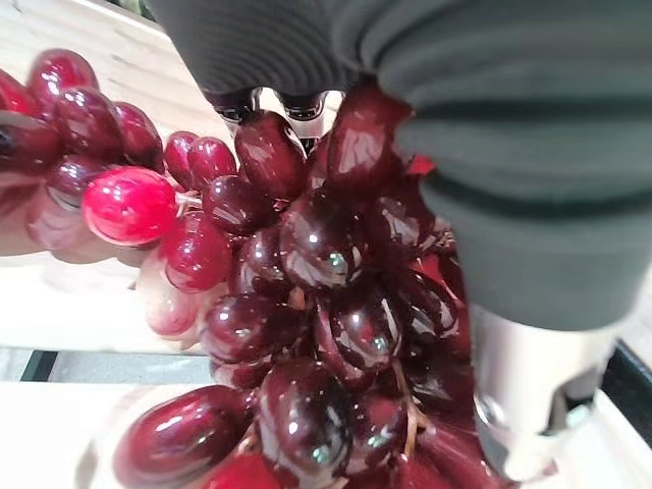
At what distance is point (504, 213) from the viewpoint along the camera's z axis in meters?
0.054

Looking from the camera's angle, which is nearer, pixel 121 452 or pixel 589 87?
pixel 589 87

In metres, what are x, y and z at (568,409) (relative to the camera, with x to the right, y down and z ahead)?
(0.047, 0.029, 0.063)

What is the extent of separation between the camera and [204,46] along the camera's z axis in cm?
6.6

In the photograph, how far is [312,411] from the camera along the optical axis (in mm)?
73

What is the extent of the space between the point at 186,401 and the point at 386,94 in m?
0.088

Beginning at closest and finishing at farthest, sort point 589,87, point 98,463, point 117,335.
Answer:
point 589,87 < point 98,463 < point 117,335

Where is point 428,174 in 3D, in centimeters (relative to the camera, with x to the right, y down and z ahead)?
(1.9, -1.8, 6.4)

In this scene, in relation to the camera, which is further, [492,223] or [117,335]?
[117,335]

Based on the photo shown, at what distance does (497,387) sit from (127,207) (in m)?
0.109

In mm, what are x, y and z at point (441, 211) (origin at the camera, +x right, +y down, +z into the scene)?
(21, -10, 62)

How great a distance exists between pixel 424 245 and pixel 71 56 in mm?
140

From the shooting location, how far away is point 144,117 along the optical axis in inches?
4.70

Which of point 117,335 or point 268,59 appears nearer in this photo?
point 268,59

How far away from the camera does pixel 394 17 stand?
0.046 meters

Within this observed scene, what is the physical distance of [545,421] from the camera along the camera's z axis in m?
0.065

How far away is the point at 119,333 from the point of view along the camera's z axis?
0.106 meters

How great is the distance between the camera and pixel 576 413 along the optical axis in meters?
0.064

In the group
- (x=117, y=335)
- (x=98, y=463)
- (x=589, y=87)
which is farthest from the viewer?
(x=117, y=335)

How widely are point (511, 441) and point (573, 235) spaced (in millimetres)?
48

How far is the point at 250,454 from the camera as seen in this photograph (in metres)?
0.077

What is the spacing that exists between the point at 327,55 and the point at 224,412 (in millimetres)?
86

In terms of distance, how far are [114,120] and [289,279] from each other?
0.278 ft
